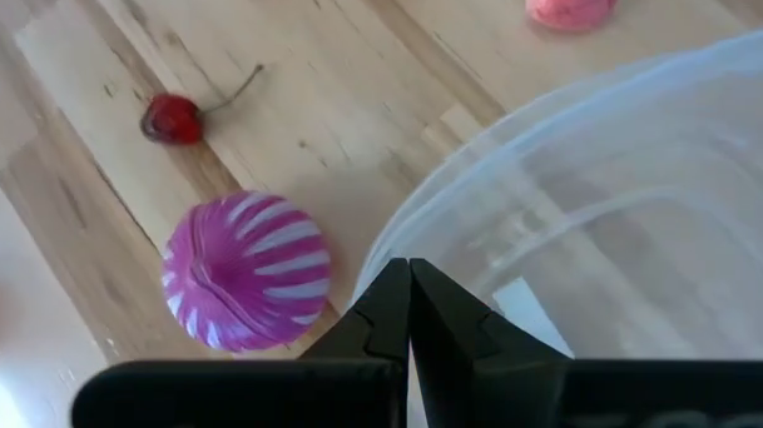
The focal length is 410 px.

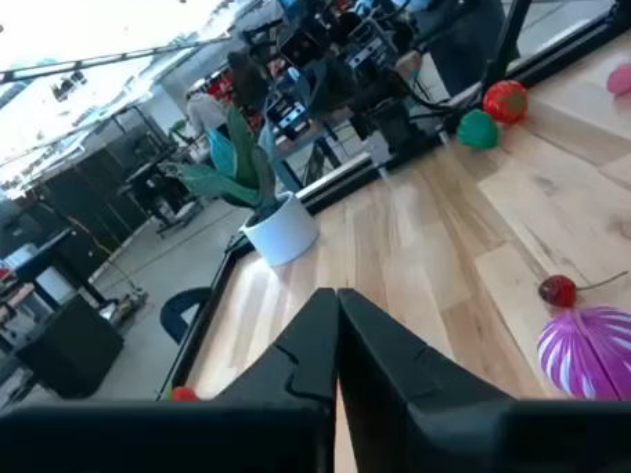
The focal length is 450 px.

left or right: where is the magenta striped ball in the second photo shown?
Right.
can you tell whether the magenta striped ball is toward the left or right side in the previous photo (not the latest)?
Left.
